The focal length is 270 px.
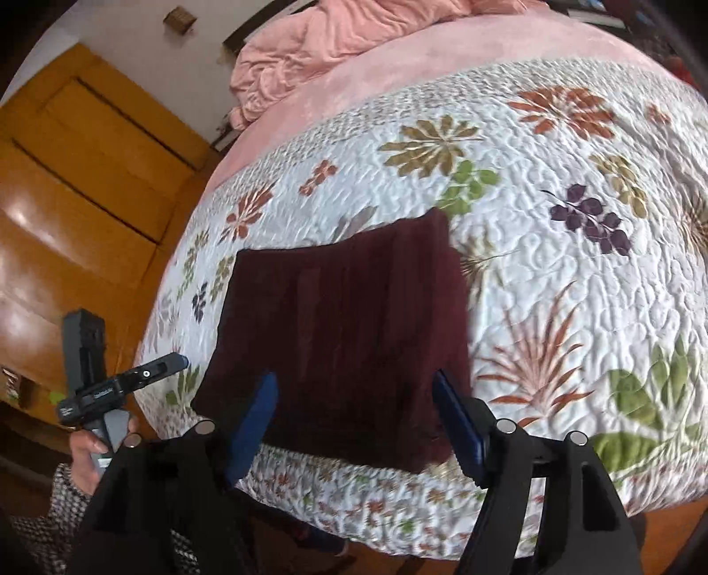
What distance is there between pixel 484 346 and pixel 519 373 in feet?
0.122

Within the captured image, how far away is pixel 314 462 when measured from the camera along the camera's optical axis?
0.223 meters

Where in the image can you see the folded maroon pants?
[340, 335]

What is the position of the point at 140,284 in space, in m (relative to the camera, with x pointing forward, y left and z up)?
(1.455, 1.485, 0.120)

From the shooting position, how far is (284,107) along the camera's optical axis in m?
0.876

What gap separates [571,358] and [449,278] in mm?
117

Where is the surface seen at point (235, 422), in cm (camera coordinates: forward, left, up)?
(8.1, 4.1, -4.2)

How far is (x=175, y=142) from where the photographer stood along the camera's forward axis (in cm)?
169.5

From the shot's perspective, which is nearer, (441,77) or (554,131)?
(554,131)

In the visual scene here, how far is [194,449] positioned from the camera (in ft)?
0.211

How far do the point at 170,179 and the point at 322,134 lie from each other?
1.969 meters

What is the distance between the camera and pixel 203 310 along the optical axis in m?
0.464

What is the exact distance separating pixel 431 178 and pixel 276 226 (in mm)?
261

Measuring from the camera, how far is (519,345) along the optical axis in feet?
0.588

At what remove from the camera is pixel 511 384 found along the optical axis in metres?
0.171

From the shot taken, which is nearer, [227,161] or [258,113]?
[227,161]

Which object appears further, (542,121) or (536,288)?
(542,121)

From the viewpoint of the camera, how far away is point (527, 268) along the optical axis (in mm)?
198
